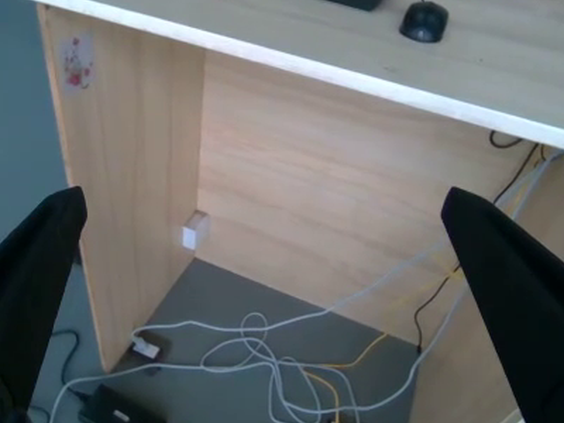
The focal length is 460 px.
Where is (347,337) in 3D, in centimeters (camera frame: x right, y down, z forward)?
(19.1, 36.5, 135.2)

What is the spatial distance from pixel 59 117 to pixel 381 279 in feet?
3.021

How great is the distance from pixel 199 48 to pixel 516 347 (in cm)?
97.8

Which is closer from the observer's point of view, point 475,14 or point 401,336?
point 475,14

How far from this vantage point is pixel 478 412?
857 millimetres

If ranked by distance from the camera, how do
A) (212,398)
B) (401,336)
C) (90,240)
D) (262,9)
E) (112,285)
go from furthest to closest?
(401,336)
(212,398)
(112,285)
(90,240)
(262,9)

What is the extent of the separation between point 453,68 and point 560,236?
43.8cm

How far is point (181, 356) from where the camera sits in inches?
49.76

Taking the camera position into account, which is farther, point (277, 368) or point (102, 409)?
point (277, 368)

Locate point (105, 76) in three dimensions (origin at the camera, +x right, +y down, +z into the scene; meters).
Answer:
(-0.277, -0.212, 0.708)

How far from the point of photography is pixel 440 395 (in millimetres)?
1064

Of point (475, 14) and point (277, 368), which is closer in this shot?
point (475, 14)

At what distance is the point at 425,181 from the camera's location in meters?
1.054

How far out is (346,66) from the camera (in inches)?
18.54

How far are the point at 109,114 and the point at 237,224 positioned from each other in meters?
0.604

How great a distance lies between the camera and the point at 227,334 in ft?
4.326

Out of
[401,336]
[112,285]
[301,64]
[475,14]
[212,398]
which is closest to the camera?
[301,64]

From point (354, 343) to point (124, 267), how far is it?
691 mm

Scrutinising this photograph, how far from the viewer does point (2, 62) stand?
81.17 inches

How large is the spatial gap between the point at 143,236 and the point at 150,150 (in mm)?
233

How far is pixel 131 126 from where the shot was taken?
83.6 centimetres

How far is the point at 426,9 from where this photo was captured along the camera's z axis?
22.51 inches

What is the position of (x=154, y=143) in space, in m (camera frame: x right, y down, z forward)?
(-0.260, -0.140, 0.935)
